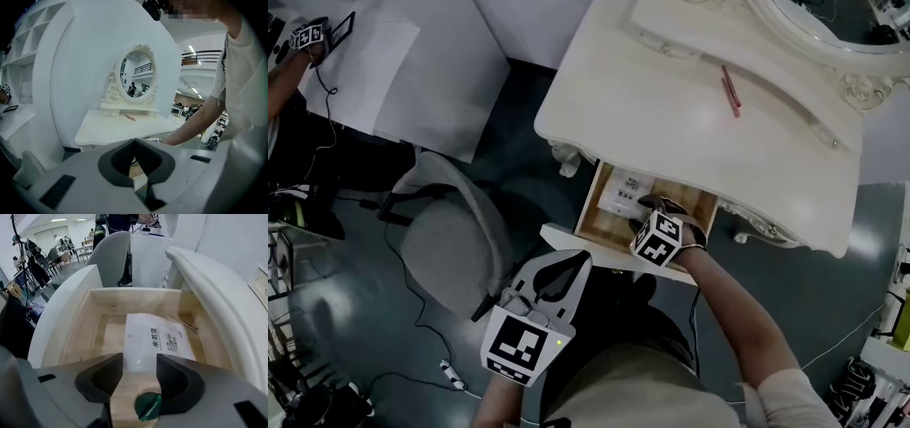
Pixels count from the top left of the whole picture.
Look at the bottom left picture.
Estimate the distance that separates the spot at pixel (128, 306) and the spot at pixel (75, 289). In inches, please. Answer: roughly 4.2 in
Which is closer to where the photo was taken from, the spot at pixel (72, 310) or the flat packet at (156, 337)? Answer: The spot at pixel (72, 310) is closest.
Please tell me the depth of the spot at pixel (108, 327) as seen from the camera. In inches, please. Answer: About 7.3 in.
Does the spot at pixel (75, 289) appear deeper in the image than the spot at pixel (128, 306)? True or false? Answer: False
